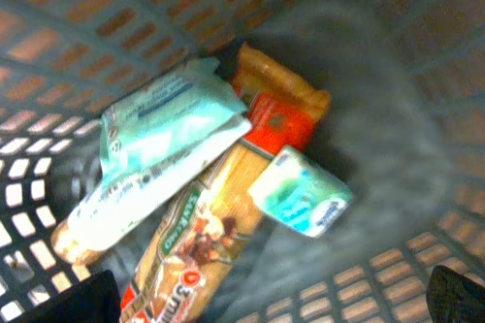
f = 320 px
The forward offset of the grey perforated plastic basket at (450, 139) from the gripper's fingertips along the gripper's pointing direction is 176 millimeters.
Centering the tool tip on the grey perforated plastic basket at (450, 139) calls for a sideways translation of 145 millimeters right.
